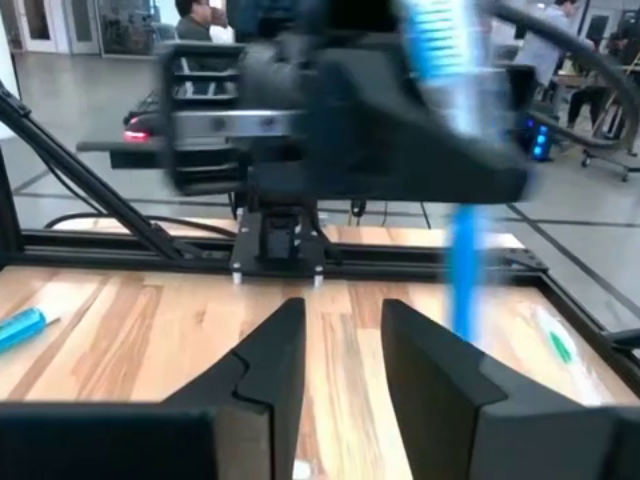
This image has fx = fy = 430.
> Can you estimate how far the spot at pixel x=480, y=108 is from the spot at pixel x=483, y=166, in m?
about 0.020 meters
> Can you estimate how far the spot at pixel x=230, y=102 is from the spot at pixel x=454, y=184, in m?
about 0.097 meters
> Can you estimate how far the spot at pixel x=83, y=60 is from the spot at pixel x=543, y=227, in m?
about 5.331 meters
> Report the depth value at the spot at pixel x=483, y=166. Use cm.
about 13.4 centimeters
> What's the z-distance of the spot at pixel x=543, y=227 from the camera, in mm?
about 3063 millimeters
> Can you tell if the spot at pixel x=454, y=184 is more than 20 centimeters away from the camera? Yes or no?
no
